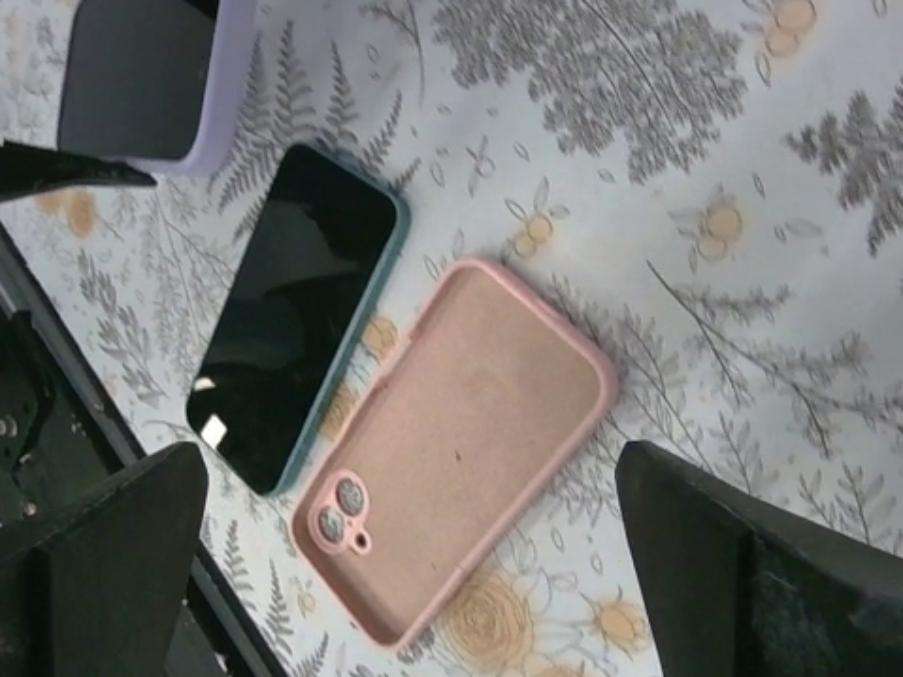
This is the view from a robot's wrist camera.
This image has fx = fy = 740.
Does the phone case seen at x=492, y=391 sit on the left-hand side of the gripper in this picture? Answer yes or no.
no
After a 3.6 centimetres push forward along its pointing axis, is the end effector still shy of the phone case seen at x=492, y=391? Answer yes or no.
yes
